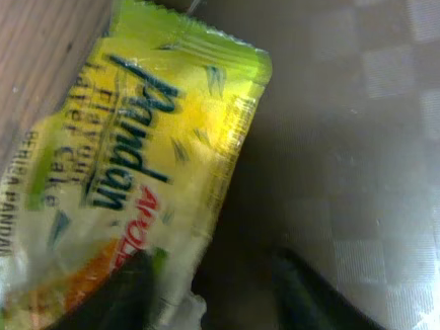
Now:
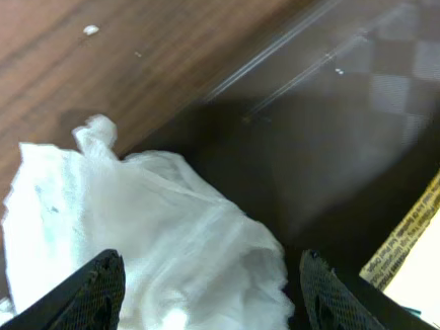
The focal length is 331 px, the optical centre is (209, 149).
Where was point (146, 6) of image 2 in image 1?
[8, 38]
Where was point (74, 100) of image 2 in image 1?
out of view
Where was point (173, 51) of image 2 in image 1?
[43, 74]
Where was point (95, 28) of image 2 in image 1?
out of view
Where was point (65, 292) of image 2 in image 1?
on the gripper
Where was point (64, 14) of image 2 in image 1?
out of view
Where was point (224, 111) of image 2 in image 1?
hidden
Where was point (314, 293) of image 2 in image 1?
on the gripper
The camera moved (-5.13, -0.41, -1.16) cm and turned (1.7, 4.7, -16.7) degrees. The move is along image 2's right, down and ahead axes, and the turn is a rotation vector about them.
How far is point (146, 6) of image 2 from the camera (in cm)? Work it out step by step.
In image 1: (8, 38)
Lens distortion: small
Without the rotation = (8, 38) rotated by (-1.7, -4.7, 16.7) degrees = (14, -15)
Shift in x = 14 - 146 = -132 px
Pixels from centre = 14 - 209 = -195 px
Depth = (focal length * move right - pixels from centre * move ahead) / shift = (331 * (-5.13) - (-195) * (-1.16)) / (-132) = (-1698.03 - 226.2) / (-132) = -1924.23 / (-132) = 14.6 cm
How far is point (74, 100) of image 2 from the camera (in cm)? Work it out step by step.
In image 1: out of view, so can't triangulate
Depth: about 15.0 cm
